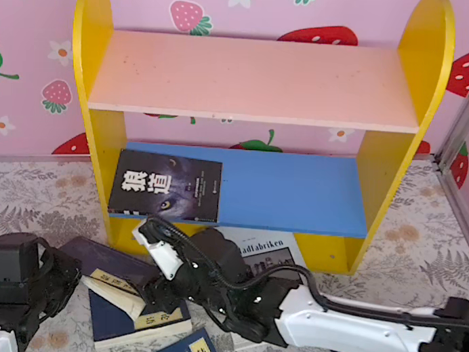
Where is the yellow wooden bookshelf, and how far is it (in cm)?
(118, 74), 79.3 cm
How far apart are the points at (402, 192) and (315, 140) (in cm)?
24.1
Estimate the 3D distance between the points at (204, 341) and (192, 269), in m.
0.309
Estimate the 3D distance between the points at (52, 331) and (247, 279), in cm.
47.0
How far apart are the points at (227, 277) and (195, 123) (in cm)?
64.6
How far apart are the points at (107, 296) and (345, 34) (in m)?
0.715
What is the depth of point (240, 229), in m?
0.928
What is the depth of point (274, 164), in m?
1.025
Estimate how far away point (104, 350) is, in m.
0.923
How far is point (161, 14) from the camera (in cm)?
100.3
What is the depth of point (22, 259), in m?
0.671
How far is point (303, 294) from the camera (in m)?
0.612
